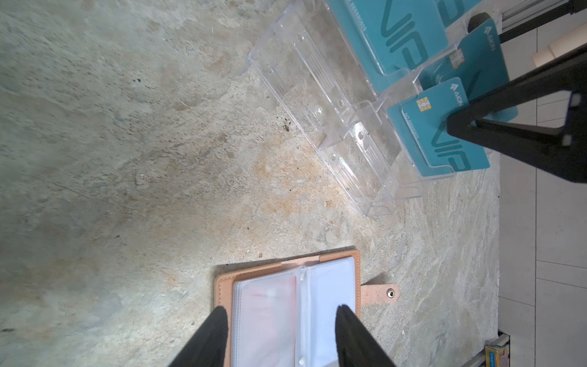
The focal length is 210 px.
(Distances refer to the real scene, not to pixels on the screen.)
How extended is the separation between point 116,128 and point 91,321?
11.0 centimetres

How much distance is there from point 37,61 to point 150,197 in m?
0.09

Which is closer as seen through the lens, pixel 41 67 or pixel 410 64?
pixel 41 67

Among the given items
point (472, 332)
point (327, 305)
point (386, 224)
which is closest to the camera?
point (327, 305)

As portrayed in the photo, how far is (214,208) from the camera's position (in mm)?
160

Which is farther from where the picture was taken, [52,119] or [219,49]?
[219,49]

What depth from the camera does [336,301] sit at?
0.21 meters

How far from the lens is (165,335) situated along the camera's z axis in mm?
136

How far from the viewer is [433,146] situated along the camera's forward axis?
0.703ft

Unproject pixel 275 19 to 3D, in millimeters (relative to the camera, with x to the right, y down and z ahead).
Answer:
(-17, -138, 200)

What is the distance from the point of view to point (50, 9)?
11.7 centimetres

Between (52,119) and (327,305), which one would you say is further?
(327,305)

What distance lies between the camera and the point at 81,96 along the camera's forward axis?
0.398 ft

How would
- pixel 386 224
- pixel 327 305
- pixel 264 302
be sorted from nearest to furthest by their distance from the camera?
pixel 264 302, pixel 327 305, pixel 386 224

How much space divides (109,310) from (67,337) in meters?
0.02

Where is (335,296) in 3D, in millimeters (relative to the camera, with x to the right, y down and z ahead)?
(41, 106, 211)

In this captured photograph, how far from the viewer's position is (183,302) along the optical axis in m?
0.14

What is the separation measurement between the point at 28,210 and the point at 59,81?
6.9cm

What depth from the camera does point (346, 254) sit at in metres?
0.23

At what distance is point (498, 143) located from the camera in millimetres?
179

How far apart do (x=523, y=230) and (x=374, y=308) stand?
500 millimetres

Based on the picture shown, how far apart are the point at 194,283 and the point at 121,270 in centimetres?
4.6

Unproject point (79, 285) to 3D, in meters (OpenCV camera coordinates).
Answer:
(-0.125, 0.056, 0.114)
